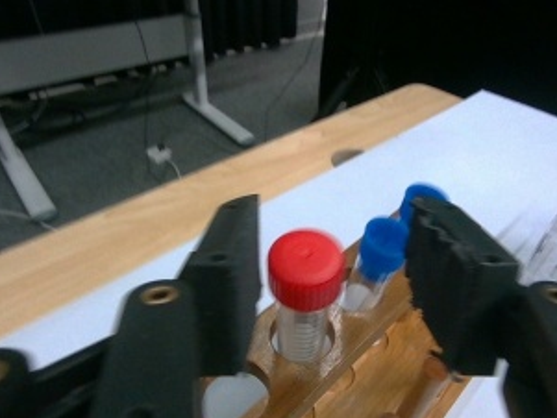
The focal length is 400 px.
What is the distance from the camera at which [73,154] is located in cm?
148.3

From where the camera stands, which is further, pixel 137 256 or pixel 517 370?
pixel 137 256

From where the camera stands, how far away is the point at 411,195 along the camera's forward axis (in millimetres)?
138

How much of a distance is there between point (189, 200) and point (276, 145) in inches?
4.98

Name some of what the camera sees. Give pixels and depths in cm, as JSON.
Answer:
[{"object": "red-capped tube", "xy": [306, 298], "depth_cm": 10.2}]

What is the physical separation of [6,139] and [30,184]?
0.189 m

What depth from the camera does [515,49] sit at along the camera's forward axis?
99.4 centimetres

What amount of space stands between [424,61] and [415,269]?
4.379 feet

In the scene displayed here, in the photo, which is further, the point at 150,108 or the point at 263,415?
the point at 150,108

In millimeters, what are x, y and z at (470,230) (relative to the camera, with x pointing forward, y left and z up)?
(82, -40, -4)

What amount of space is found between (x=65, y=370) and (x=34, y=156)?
65.01 inches

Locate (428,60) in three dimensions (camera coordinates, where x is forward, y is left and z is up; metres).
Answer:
(1.249, -0.475, 0.471)

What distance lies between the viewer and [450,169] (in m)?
0.381

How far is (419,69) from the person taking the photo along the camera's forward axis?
129.3 cm

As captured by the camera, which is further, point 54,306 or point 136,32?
point 136,32

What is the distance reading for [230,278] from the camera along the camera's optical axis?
0.249ft

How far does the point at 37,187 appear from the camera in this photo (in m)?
1.274

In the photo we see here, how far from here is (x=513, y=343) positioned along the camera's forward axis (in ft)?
0.225
